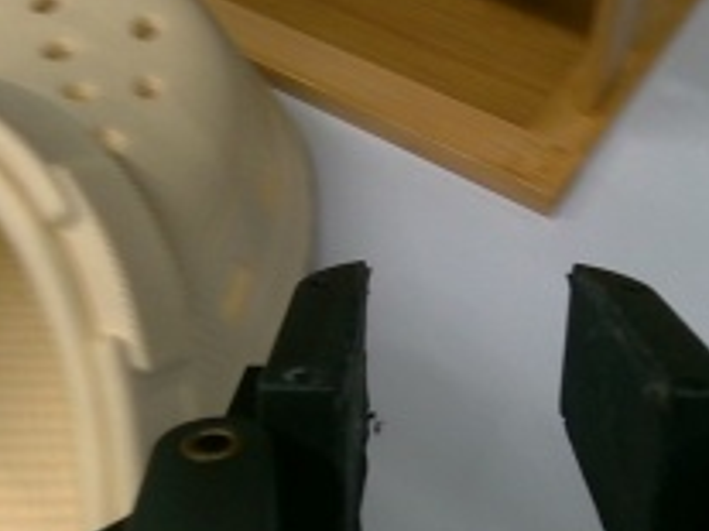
does the point at <378, 368> sit further than 80 mm away from the lens
Options: Yes | No
Answer: Yes
does the point at <251, 508> sit further than 80 mm away from the lens
Options: Yes | No
Answer: No
does the point at <518, 196> sit further than 93 mm away from the lens
Options: Yes | No
Answer: Yes
does the point at <697, 481> sit further than 150 mm away from the lens
Options: No | Yes
Answer: No
does the point at <597, 423> sit further than 60 mm away from the lens
Options: Yes | No
Answer: Yes
does the point at <655, 231> sit further than 100 mm away from the lens
Options: Yes | No
Answer: Yes
How far away from the viewer does the point at <498, 505> sit?
Options: 175 mm | 726 mm | 86 mm | 356 mm
Answer: 175 mm
